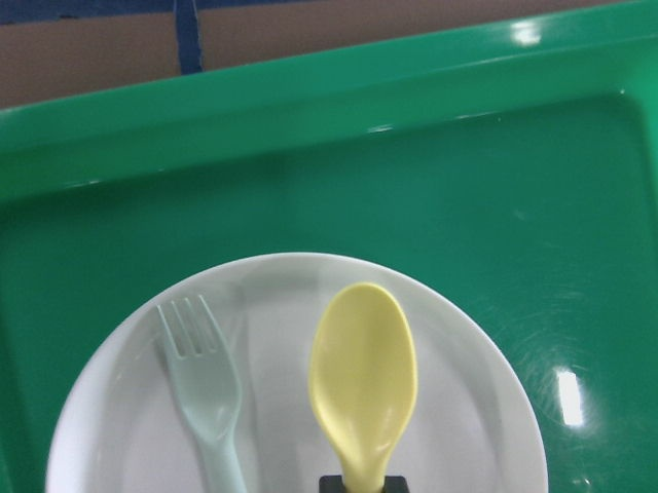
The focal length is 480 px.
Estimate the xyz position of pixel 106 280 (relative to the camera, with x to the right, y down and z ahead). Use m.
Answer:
(-0.089, 0.013, 0.190)

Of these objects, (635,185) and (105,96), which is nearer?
(105,96)

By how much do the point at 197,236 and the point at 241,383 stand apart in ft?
0.199

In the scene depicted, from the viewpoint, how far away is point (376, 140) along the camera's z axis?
19.2cm

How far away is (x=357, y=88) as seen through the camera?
162 millimetres

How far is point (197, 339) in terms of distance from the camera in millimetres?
181

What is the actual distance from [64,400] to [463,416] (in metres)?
0.159

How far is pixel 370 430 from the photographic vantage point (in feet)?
0.470

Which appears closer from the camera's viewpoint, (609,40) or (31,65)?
(609,40)

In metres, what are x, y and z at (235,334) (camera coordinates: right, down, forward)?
(-0.037, 0.033, 0.188)

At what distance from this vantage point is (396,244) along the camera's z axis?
0.194 m

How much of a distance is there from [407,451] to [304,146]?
12.8 centimetres

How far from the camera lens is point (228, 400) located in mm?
184

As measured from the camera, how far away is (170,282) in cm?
19.1

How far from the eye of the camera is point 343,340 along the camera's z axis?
153 mm

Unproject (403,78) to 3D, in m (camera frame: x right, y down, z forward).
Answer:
(0.025, -0.058, 0.163)

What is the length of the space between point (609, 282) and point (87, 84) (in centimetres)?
22.6

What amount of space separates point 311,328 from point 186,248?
0.194 ft

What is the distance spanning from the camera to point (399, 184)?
7.62 inches

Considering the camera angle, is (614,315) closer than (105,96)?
No

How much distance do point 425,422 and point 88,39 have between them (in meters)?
0.202
